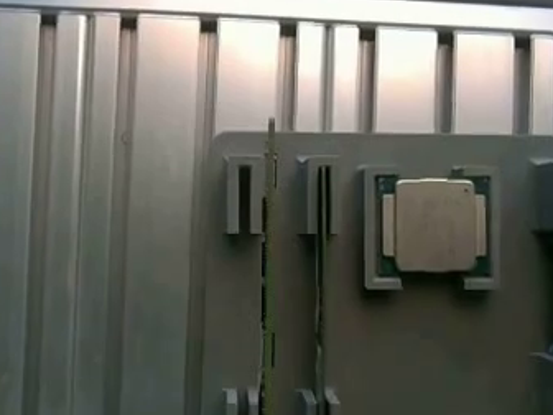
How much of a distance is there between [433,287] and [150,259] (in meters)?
0.14

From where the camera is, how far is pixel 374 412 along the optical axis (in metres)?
0.32

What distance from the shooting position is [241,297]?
1.025 feet

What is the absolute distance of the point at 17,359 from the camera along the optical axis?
0.31m

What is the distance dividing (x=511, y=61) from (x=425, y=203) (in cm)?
9.2

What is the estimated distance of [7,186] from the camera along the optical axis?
1.014 ft

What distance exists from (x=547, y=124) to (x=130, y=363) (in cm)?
24.0

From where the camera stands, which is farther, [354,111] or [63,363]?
[354,111]

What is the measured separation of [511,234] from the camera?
12.80 inches

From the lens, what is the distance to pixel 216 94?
0.32 metres

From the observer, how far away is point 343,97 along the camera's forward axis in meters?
0.33

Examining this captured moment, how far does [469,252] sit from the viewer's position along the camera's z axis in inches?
12.16

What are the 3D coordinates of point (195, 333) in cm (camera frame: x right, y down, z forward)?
(-4.0, 6.2, 31.5)

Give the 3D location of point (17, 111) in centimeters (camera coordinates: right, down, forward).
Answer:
(-12.8, -4.7, 31.1)

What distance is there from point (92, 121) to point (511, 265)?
0.22 meters

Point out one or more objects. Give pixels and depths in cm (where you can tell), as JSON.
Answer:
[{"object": "ram", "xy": [269, 290]}, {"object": "square silver processor chip", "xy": [433, 226], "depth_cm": 30.7}]
